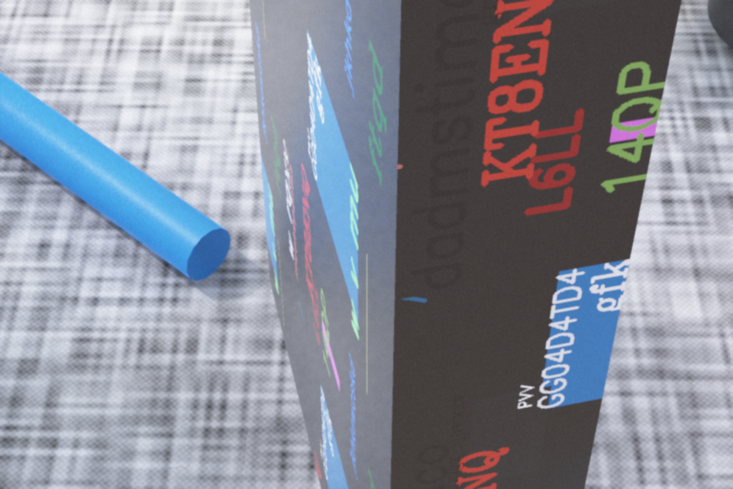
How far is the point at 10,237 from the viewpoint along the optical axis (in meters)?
0.615

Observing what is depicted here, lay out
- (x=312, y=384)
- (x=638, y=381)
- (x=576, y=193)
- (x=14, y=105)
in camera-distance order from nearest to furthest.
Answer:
(x=576, y=193) < (x=312, y=384) < (x=638, y=381) < (x=14, y=105)

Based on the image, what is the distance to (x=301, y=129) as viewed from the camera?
0.406 meters

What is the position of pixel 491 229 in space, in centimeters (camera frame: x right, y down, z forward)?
(2.5, -0.3, 29.0)

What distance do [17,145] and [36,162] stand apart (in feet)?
0.040

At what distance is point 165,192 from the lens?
60.0 centimetres

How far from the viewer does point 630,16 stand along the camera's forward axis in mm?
257

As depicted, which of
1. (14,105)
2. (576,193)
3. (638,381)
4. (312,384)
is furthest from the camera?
(14,105)

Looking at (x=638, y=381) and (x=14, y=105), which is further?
(x=14, y=105)

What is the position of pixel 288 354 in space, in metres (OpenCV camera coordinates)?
(-0.031, 0.044, 0.569)

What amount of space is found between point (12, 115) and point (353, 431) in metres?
0.296

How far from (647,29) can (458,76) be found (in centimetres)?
3.6

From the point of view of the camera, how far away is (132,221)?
59.6cm

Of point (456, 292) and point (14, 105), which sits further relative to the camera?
point (14, 105)

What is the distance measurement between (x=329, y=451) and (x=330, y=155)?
15.0 cm

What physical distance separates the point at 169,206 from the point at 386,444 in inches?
10.61

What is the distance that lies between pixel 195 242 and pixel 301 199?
15.2 cm

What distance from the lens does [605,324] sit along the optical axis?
32.2cm

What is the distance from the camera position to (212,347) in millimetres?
573

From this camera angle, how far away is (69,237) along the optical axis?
0.615 m

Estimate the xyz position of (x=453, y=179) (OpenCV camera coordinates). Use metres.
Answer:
(0.017, -0.013, 0.277)

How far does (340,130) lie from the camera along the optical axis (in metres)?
0.334

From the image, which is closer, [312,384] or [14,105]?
[312,384]
